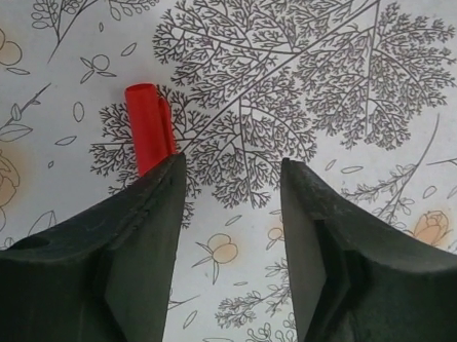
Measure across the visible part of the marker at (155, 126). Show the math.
Physical size ≈ 1.5 cm
Endpoints: (132, 131), (172, 123)
Apparent size = √((172 - 132)² + (131 - 123)²) = 41 px
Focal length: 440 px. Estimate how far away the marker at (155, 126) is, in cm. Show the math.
Distance from the camera = focal length × physical size / apparent size = 440 × 1.5 / 41 = 16.1 cm
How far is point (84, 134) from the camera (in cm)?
16.1
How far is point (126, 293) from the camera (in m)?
0.074
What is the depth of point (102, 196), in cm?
17.0
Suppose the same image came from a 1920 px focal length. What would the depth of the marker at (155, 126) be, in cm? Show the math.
Distance from the camera = focal length × physical size / apparent size = 1920 × 1.5 / 41 = 70.2 cm
